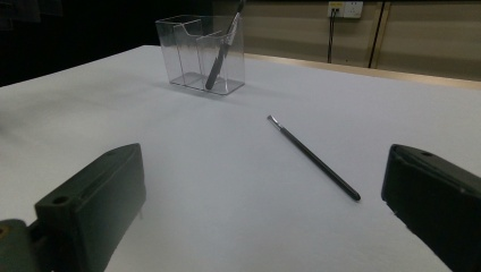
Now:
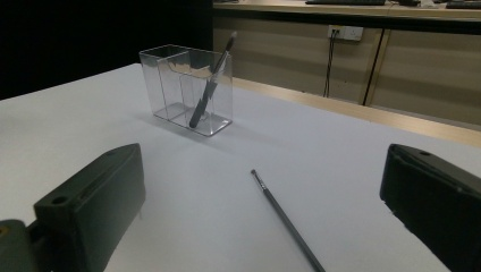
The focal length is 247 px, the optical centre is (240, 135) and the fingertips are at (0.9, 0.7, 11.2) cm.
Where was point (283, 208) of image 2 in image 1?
[300, 141]
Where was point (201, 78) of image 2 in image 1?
[215, 41]
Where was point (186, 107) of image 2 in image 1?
[201, 75]
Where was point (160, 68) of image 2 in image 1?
[176, 35]
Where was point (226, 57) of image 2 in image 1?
[237, 18]
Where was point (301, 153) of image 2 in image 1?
[312, 102]
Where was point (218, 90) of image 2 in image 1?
[230, 57]
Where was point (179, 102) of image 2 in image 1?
[195, 71]
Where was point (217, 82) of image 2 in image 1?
[230, 44]
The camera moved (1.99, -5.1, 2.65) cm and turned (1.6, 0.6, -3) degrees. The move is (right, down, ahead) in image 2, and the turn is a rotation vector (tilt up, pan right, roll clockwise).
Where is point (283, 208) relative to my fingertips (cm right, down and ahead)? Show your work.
Same point in image 1: (300, 141)
Lens distortion: small
Corrected for the turn = (300, 141) rotated by (-1.6, -0.6, 3) degrees = (297, 151)
Disparity in y = 151 − 208 = -57 px
Pixels from centre = 151 − 135 = 16 px
Depth = (focal length × move down − pixels from centre × move ahead) ÷ disparity = (247 × (-5.1) − 16 × 2.65) ÷ (-57) = (-1259.7 − 42.4) ÷ (-57) = -1302.1 ÷ (-57) = 22.8 cm
Right of the camera = (x − centre x) × depth ÷ focal length = (283 − 240) × 22.8 ÷ 247 = 4.0 cm
Down from the camera = (y − centre y) × depth ÷ focal length = (208 − 135) × 22.8 ÷ 247 = 6.7 cm
From the fingertips = (right, down, depth) − fingertips = (4.0, 6.7, 22.8) − (0.9, 0.7, 11.2) = (3.1, 6.0, 11.6) cm
Would the fingertips close on that exact spot? no
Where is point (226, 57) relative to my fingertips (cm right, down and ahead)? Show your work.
Same point in image 1: (237, 18)
Lens distortion: small
Corrected for the turn = (237, 18) rotated by (-1.6, -0.6, 3) degrees = (240, 26)
Disparity in y = 26 − 57 = -31 px
Pixels from centre = 26 − 135 = -109 px
Depth = (focal length × move down − pixels from centre × move ahead) ÷ disparity = (247 × (-5.1) − (-109) × 2.65) ÷ (-31) = (-1259.7 − (-288.85)) ÷ (-31) = -970.85 ÷ (-31) = 31.3 cm
Right of the camera = (x − centre x) × depth ÷ focal length = (226 − 240) × 31.3 ÷ 247 = -1.8 cm
Down from the camera = (y − centre y) × depth ÷ focal length = (57 − 135) × 31.3 ÷ 247 = -9.9 cm
From the fingertips = (right, down, depth) − fingertips = (-1.8, -9.9, 31.3) − (0.9, 0.7, 11.2) = (-2.7, -10.6, 20.1) cm
Would the fingertips close on that exact spot? no
